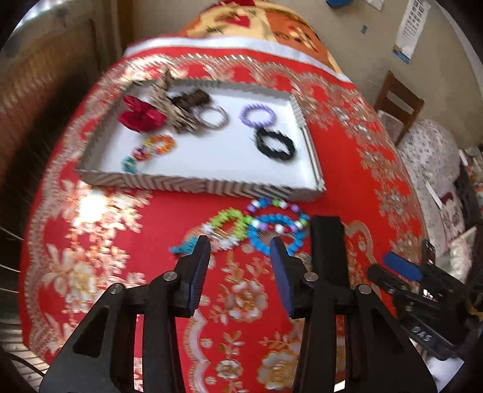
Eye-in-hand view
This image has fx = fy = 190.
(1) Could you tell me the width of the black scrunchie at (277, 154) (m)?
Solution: about 0.064 m
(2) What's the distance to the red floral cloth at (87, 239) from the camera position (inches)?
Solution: about 6.8 in
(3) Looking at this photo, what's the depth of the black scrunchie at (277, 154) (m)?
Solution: about 0.263 m
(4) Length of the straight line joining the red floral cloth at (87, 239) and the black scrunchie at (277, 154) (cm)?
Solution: about 28.6 cm
